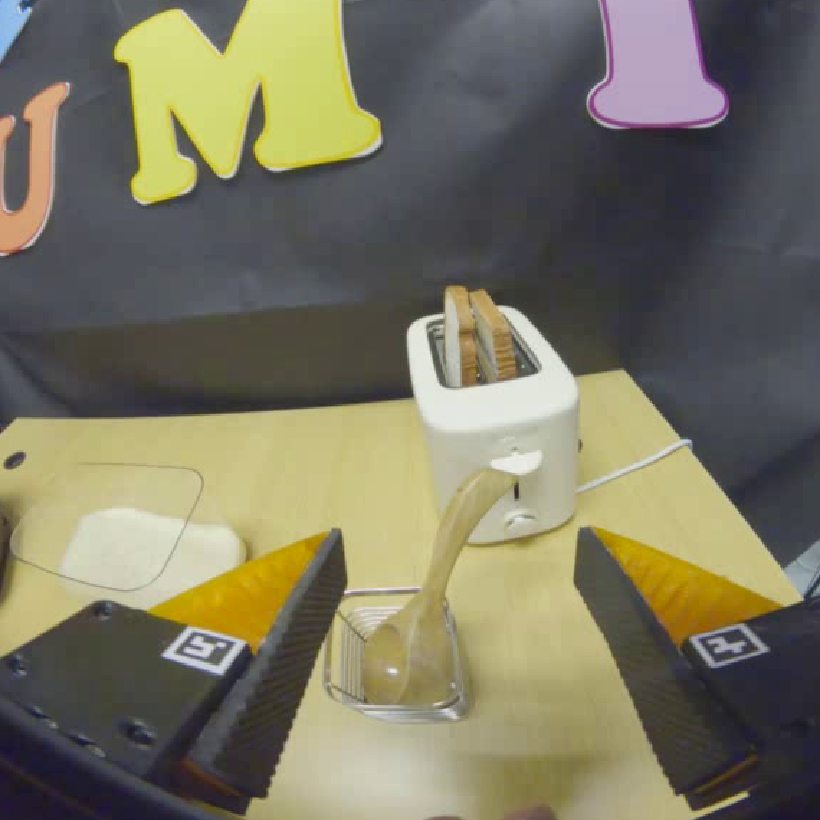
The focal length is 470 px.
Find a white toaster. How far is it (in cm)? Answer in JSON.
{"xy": [498, 439], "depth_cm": 31.6}
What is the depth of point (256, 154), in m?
0.44
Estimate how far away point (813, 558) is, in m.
0.58
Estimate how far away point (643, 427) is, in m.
0.48
